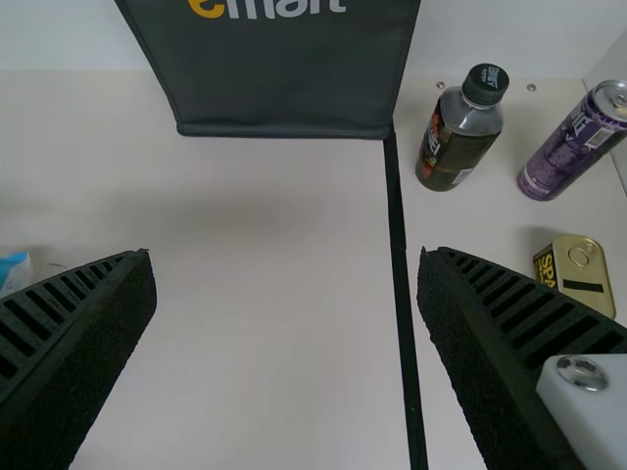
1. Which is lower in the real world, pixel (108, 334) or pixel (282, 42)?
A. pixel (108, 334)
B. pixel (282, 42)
B.
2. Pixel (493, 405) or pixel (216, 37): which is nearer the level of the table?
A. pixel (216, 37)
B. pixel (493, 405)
A.
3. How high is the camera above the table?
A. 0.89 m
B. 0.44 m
B.
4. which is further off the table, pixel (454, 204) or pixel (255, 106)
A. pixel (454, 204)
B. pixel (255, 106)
B.
